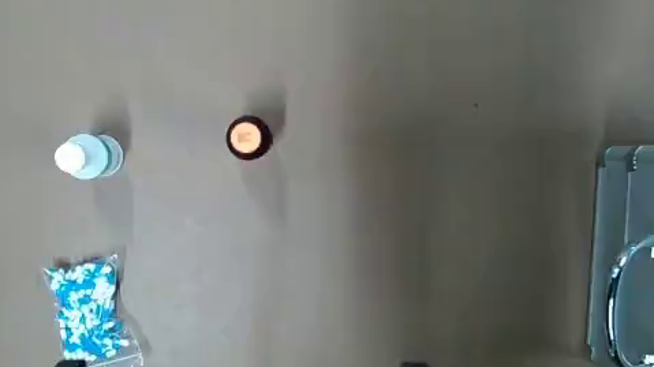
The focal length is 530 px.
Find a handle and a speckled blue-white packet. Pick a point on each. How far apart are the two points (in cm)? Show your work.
Handle: pixel (653, 364), depth ~ 42.6 cm
Speckled blue-white packet: pixel (98, 337), depth ~ 62.1 cm
Difference in the image plane ~ 51.5 cm
Depth difference = 62.1 - 42.6 = 19.5 cm
Straight-line distance = sqrt(difference in the image plane**2 + depth difference**2) = sqrt(51.5**2 + 19.5**2) = 55.1 cm
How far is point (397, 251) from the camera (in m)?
0.61
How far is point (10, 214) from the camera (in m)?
0.62
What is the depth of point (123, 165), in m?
0.61
